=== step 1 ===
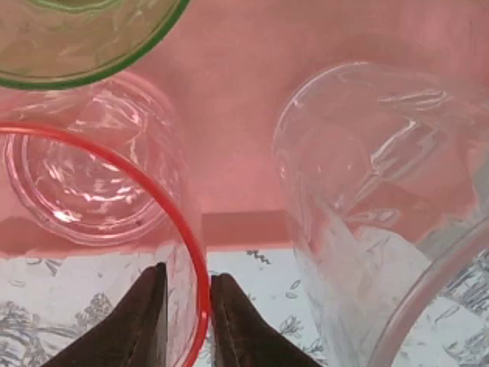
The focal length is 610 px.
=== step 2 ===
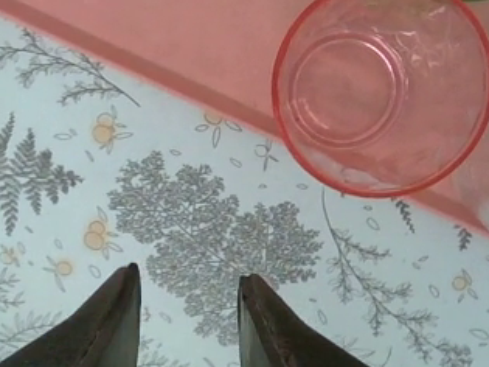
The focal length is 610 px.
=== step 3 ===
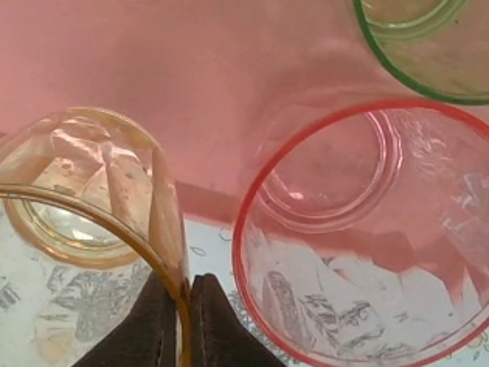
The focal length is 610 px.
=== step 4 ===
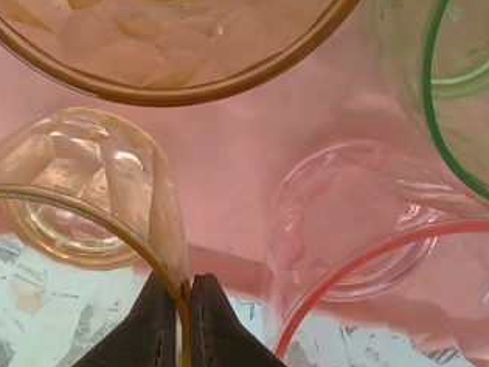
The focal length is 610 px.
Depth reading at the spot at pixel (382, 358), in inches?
10.2 inches
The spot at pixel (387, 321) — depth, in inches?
9.7 inches
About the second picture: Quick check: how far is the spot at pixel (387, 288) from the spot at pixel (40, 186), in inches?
7.9 inches
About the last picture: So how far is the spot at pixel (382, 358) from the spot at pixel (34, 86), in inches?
7.0 inches
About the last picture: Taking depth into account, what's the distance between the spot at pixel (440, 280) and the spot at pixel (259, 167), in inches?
3.4 inches
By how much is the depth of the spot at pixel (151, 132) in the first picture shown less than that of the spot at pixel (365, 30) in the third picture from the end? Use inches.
4.2 inches
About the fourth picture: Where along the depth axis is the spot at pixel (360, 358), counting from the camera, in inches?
10.2 inches
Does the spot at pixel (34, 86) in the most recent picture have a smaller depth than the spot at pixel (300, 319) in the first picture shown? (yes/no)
yes
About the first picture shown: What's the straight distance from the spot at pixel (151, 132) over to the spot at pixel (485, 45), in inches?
4.8 inches
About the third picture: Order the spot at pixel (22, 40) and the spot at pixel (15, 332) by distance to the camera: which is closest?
the spot at pixel (15, 332)
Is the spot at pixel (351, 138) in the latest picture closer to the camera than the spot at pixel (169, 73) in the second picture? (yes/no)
yes
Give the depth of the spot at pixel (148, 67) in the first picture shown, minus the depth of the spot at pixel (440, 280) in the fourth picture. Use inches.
-1.3 inches
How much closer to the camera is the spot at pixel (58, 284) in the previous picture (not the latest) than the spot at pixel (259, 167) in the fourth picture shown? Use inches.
1.8 inches
